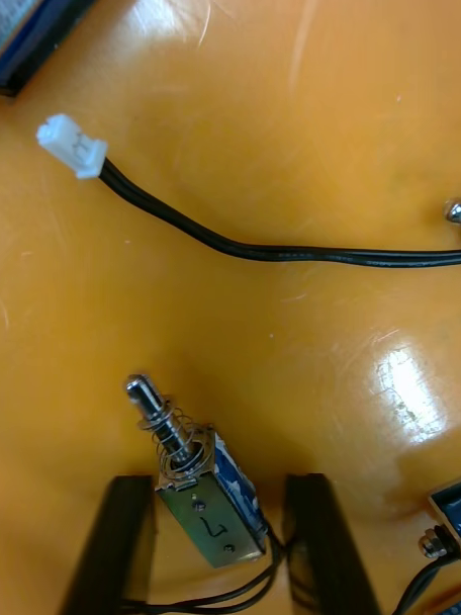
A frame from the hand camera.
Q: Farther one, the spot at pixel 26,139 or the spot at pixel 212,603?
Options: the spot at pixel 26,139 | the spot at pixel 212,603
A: the spot at pixel 212,603
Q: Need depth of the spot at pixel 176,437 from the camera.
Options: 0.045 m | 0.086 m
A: 0.086 m
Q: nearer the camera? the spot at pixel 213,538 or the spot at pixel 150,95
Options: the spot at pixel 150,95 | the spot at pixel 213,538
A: the spot at pixel 150,95
